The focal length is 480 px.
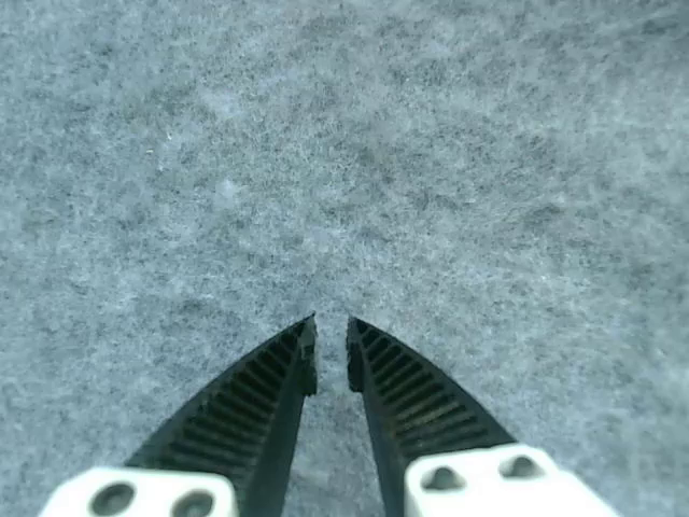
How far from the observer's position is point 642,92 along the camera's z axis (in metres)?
0.128

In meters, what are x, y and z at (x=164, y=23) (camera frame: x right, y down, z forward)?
(-0.054, -0.070, 0.145)

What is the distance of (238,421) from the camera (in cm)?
9.0

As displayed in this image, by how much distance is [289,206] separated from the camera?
138 mm

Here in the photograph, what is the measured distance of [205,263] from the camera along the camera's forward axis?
139 millimetres

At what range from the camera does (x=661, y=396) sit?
0.407 feet

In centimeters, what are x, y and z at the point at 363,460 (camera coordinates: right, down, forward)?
(0.5, 5.4, 13.0)

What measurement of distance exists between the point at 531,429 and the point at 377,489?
4.3 centimetres

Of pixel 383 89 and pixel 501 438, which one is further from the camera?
pixel 383 89

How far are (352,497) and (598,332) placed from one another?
78 mm

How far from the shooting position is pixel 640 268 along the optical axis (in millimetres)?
128

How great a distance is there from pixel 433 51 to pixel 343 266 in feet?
0.211

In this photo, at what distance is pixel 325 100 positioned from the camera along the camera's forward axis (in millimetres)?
138

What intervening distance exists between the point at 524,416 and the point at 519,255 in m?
0.042

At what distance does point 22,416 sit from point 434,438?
12.4 cm

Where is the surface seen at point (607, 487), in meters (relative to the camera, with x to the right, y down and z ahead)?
(0.066, 0.058, 0.123)

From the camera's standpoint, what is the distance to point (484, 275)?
5.17 inches

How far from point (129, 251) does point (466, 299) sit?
0.097 meters

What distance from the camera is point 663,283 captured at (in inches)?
4.99

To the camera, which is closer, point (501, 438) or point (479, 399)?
point (501, 438)

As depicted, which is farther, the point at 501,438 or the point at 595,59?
the point at 595,59
